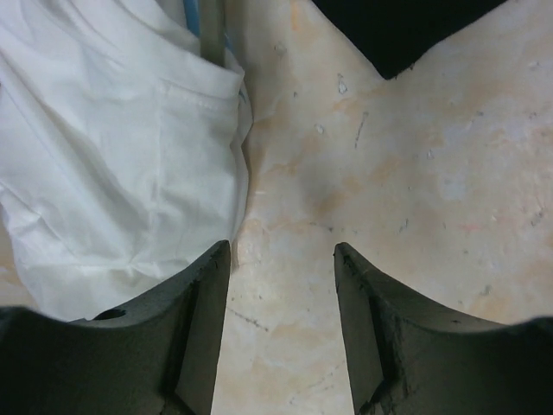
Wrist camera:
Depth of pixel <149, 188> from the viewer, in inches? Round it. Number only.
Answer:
7
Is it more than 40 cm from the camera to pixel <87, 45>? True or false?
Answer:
false
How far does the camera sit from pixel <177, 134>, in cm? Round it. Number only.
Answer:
17
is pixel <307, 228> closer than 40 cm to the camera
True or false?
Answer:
true
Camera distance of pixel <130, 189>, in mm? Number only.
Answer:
191
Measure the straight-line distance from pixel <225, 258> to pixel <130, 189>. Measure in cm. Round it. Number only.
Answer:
9
